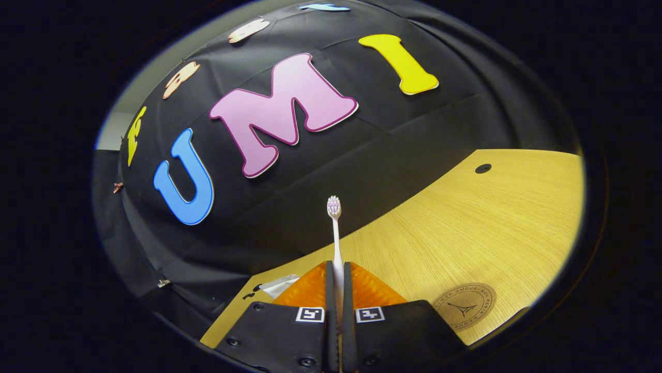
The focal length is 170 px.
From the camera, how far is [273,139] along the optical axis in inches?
15.86

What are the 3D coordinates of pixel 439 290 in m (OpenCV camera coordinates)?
(0.148, 0.154, 0.153)

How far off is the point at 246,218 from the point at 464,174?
0.69 m

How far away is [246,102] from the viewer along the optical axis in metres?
0.35

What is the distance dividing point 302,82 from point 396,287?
561 millimetres

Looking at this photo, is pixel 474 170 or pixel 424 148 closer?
pixel 474 170

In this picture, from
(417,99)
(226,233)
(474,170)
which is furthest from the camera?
(226,233)

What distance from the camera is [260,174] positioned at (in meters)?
0.43

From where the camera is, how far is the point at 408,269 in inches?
9.33

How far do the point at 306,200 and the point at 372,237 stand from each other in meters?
0.22

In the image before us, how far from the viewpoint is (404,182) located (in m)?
0.47

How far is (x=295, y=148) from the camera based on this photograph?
0.42 meters

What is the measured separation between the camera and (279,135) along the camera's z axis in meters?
0.40

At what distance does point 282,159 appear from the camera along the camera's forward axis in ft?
1.39

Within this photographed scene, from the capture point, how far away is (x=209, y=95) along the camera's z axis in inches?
12.88

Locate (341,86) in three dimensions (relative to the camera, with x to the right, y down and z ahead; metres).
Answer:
(0.025, -0.320, 0.368)

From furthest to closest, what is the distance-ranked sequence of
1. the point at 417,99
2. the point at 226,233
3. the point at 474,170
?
the point at 226,233, the point at 417,99, the point at 474,170

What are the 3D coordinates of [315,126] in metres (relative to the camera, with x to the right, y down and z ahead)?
(-0.043, -0.192, 0.402)

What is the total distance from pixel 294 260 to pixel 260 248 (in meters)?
0.13

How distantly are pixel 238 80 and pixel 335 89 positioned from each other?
11.71 inches

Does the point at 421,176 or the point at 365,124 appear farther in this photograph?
the point at 421,176

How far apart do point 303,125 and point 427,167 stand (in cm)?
40.0
